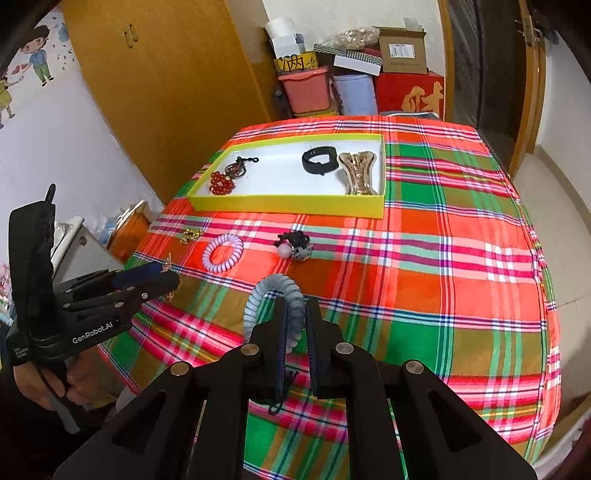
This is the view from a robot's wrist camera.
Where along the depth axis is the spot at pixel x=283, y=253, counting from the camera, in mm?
Its depth is about 233 mm.

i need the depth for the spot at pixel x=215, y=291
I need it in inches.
That's 9.3 in.

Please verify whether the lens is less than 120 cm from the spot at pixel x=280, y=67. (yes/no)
yes

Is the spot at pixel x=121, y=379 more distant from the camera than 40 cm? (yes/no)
no

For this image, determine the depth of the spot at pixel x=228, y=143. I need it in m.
Roughly 0.496 m.

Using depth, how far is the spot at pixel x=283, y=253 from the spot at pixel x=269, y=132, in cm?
Around 36.2 cm.

